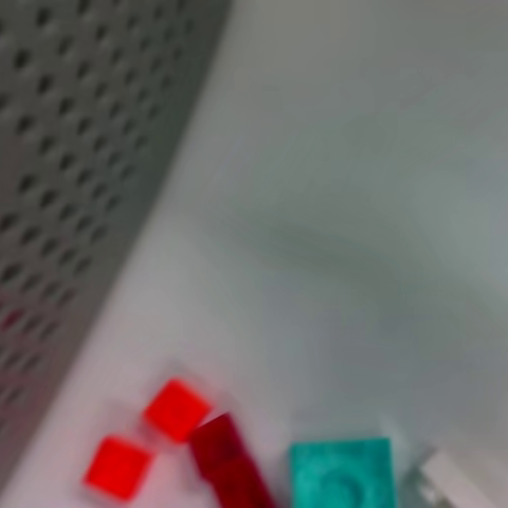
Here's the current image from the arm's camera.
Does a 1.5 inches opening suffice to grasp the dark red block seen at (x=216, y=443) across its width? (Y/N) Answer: Y
